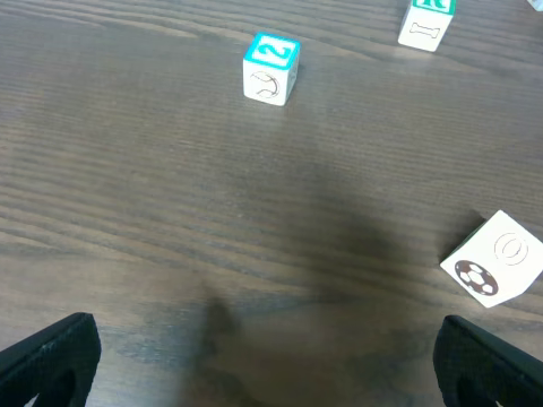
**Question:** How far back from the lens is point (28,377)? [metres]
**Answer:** 0.068m

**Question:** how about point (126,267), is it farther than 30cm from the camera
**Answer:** nope

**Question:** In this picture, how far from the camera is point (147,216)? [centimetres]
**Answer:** 20.3cm

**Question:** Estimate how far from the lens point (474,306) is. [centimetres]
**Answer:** 18.6cm

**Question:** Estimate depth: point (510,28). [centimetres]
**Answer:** 29.9cm

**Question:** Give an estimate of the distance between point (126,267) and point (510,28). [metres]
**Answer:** 0.340m

